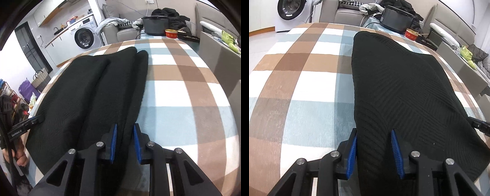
| the checked table cover near (293, 81) distance from lens (inches) | 6.5 |
| depth at the spot at (403, 83) (inches) | 7.6 |
| which farther the red bowl near (411, 34) or the black knit garment near (397, 89) | red bowl |
